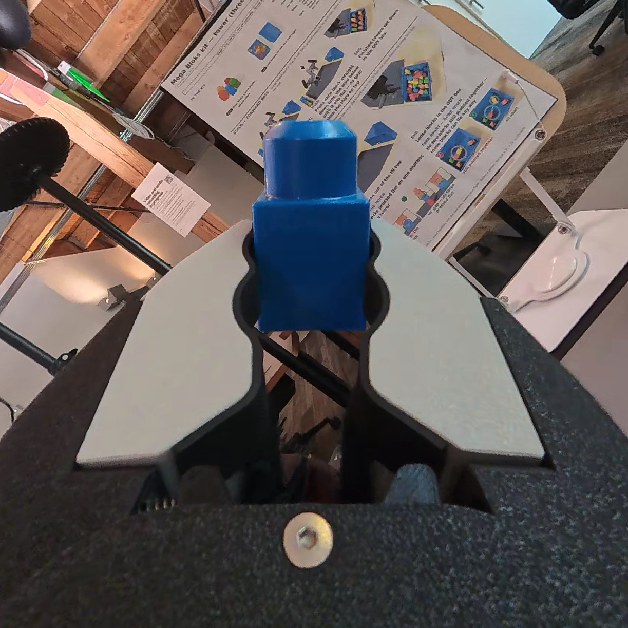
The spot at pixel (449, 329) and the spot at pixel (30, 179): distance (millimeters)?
Approximately 1822 millimeters.
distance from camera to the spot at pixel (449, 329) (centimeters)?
Approximately 8.7 centimeters.
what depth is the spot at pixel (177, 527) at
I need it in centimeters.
Approximately 5.6 centimeters.
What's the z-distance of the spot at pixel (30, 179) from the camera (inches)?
Approximately 57.6 inches.
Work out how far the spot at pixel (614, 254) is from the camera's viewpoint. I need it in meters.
Approximately 0.481 meters.
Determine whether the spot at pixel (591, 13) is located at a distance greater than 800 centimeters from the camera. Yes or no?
No.
